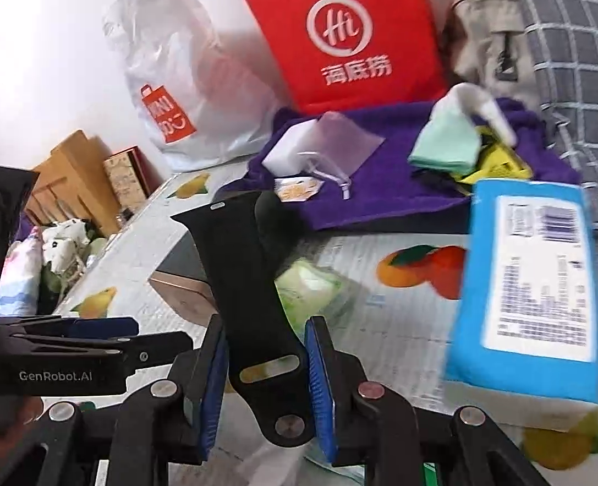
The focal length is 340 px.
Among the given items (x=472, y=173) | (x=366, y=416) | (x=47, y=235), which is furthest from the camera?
(x=47, y=235)

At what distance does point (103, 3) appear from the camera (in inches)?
21.17

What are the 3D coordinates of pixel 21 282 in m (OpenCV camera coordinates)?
(-0.886, 0.131, 0.815)

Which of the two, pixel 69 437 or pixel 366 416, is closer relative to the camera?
pixel 69 437

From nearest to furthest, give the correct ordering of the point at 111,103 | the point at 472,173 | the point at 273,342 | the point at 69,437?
the point at 69,437
the point at 273,342
the point at 472,173
the point at 111,103

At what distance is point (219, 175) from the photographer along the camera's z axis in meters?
0.516

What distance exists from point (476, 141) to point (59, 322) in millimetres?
382

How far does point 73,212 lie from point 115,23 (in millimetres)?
1026

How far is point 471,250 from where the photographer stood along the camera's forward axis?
0.188 meters

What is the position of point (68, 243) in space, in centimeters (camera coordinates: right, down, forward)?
(-78.3, 0.2, 96.5)

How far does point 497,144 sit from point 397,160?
0.399ft

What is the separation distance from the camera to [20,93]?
2.763 feet

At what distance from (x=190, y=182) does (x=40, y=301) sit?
784 mm

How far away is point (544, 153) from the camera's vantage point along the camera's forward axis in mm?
257

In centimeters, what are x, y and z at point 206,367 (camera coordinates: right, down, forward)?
(-2.4, 3.3, 8.3)

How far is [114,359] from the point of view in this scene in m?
0.125

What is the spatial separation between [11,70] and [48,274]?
0.775 m

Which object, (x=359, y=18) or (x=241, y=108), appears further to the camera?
(x=241, y=108)

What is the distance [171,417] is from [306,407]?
0.052 m

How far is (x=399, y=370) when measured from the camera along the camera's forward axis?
0.209 meters

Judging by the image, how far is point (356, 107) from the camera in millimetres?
449

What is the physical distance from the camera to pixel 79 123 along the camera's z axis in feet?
2.815
